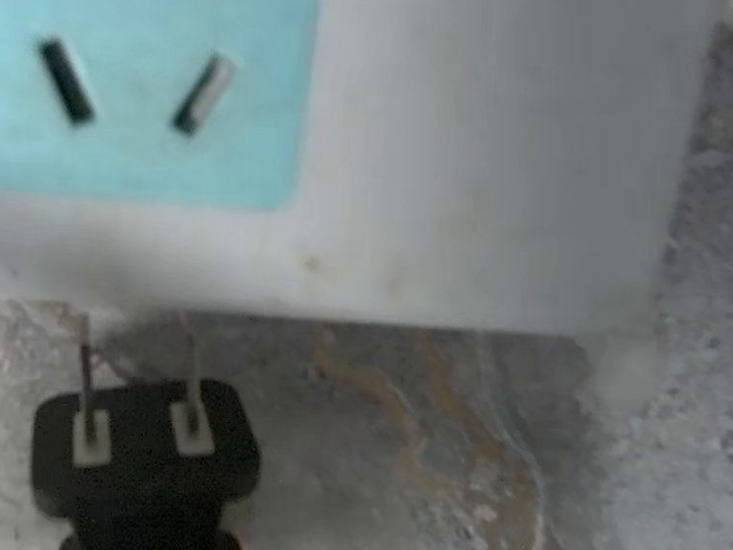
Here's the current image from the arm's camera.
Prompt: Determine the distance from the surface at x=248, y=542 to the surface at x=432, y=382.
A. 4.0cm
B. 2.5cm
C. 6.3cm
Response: A.

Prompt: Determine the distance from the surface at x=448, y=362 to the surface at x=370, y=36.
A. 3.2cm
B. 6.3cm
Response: B.

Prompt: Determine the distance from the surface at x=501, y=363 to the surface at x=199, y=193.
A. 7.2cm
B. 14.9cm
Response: A.

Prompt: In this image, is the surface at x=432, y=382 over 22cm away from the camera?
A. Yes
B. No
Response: B.

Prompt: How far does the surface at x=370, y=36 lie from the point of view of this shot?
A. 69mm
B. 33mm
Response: A.

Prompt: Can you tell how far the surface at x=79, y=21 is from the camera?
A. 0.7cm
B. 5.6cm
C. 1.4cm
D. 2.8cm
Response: B.

